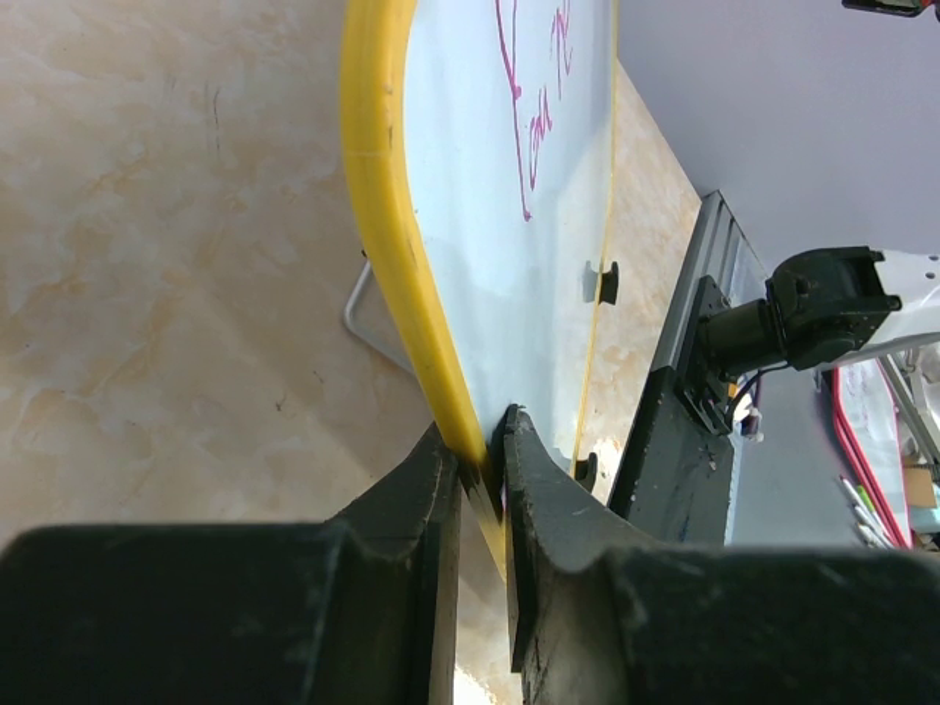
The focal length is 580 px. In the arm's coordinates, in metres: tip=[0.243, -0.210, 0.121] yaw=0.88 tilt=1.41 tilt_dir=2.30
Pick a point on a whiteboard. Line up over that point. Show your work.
Whiteboard: at (507, 77)
Where the gripper would land: (292, 499)
Gap right in the image ≈ -0.039 m (measured in the arm's xy plane; from this camera angle, the point appears right of the landing spot)
Gap up in the image ≈ 0.052 m
Image right, in the arm's axes = (cos(yaw), sin(yaw)) = (cos(0.88), sin(0.88)) = (0.637, 0.771)
Image up, in the arm's axes = (-sin(yaw), cos(yaw)) = (-0.771, 0.637)
Move = gap right × image right + gap up × image up = -0.039 × (0.637, 0.771) + 0.052 × (-0.771, 0.637) = (-0.065, 0.003) m
Target = tip + move = (0.243, -0.210) + (-0.065, 0.003) = (0.178, -0.207) m
Distance to move = √((-0.065)² + 0.003²) = 0.065 m
Lined up already (within 0.02 m)? 0.065 ≥ 0.02, so no
